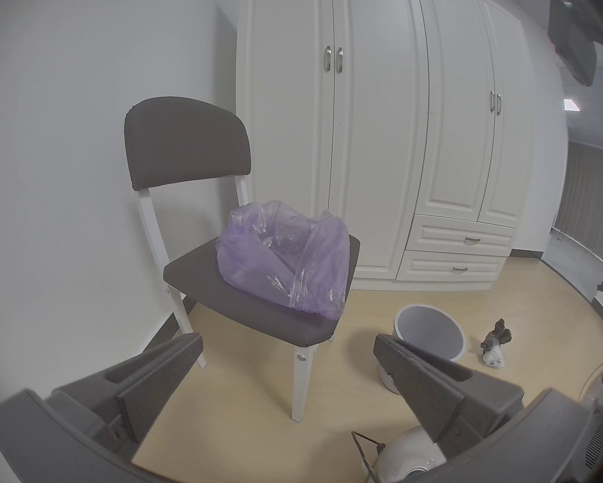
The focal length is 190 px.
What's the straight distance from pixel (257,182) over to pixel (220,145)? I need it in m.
They're about 0.338 metres apart.
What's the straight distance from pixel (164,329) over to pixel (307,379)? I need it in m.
They're about 0.617 metres apart.
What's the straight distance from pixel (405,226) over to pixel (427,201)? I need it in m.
They're about 0.154 metres apart.
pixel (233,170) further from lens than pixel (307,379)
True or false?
true
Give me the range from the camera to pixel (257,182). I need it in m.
Somewhere near 0.791 metres.
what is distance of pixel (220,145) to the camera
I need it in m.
Maybe 0.454 metres.
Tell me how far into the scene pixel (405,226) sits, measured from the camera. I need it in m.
Approximately 0.831 metres.
